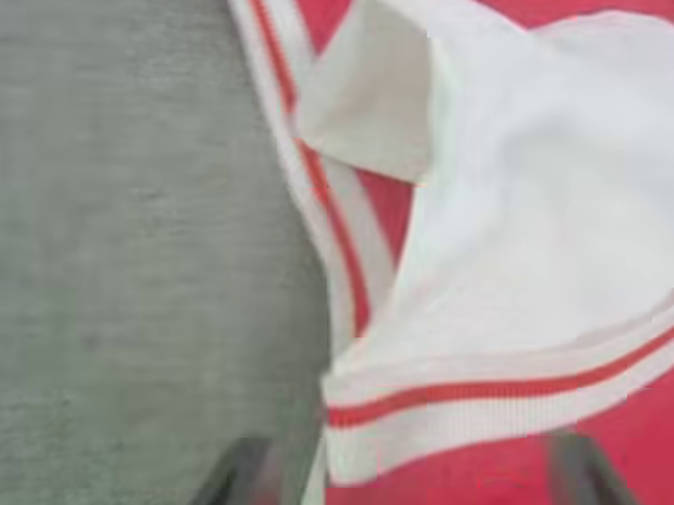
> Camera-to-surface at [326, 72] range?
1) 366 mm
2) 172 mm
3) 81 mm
2
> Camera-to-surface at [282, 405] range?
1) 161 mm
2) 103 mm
1
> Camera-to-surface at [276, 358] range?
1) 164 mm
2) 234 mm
1
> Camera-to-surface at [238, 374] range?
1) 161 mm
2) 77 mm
1
